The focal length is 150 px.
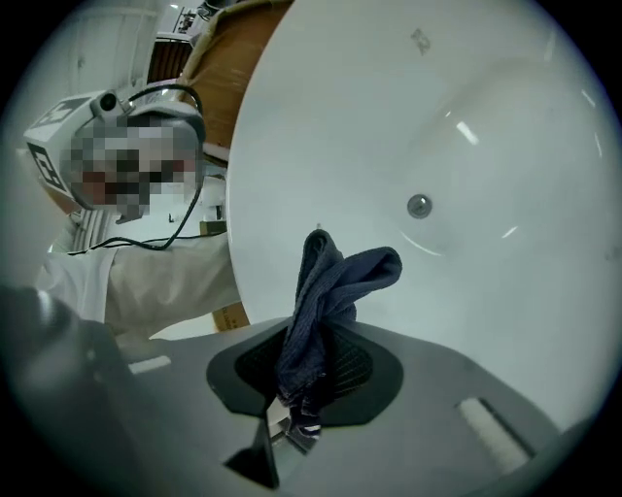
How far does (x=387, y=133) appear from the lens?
295 mm

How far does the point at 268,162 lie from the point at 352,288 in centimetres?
29.5

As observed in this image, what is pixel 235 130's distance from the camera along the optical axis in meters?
0.222

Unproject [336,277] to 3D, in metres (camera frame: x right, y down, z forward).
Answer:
(0.019, 0.021, 0.101)

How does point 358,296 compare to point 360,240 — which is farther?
point 360,240

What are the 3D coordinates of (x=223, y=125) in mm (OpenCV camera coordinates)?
(-202, -286, 255)

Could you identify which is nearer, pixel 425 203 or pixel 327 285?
pixel 327 285

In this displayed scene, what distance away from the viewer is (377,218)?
36.7 cm

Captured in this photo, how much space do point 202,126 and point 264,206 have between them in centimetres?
22.5

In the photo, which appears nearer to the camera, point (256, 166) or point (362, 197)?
point (256, 166)

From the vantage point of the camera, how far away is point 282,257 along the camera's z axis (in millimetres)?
312

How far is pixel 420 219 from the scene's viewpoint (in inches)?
13.75

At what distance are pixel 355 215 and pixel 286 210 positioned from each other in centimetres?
17.2

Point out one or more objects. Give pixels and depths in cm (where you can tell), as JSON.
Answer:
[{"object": "cloth", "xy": [333, 278], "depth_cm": 10.1}, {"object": "tub", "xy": [457, 107]}]

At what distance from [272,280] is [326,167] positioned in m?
0.286

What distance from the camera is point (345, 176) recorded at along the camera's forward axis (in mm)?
342

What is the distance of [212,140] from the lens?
0.291m

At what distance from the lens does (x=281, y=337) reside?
0.083m
